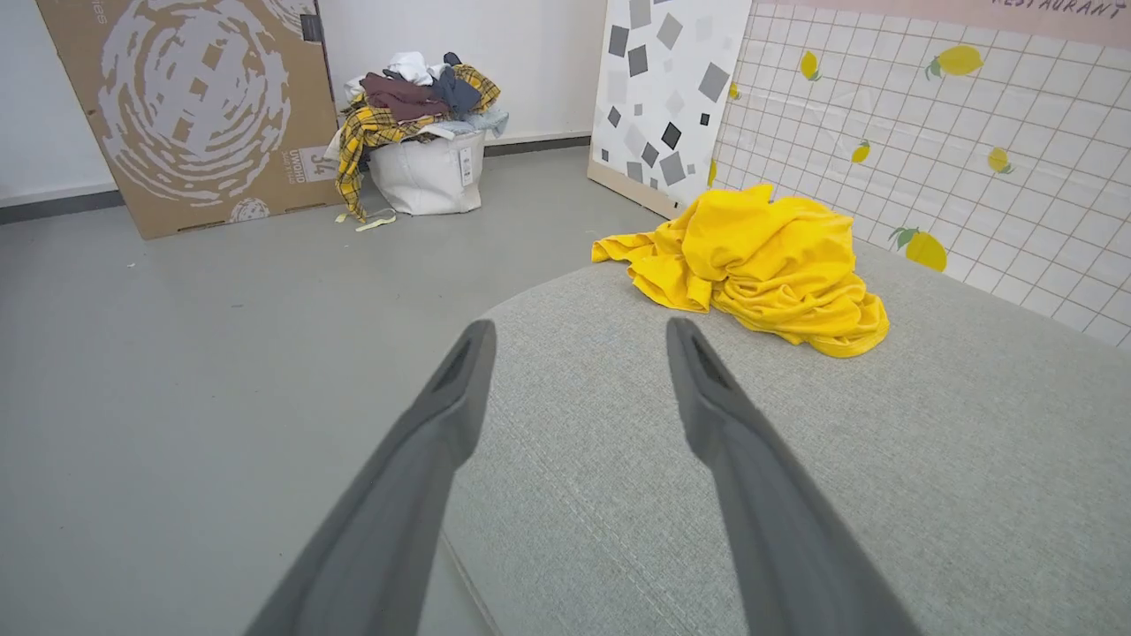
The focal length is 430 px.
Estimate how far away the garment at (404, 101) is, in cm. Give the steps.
True span ≈ 20.8 cm
Opposite edges: (366, 91), (445, 113)
Span in the image = √((445 - 366)² + (113 - 91)²) = 82 px
Depth = focal length × true span / span in the image = 430 × 20.8 / 82 = 109.1 cm
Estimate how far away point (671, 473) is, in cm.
25.0
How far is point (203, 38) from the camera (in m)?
0.93
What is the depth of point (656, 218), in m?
1.40
